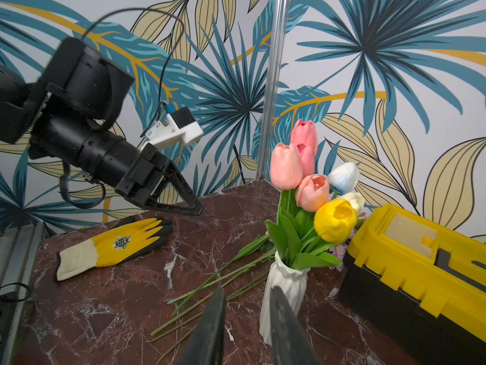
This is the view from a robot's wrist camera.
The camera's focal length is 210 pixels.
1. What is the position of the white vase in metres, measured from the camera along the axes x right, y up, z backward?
(0.055, -0.131, -0.292)
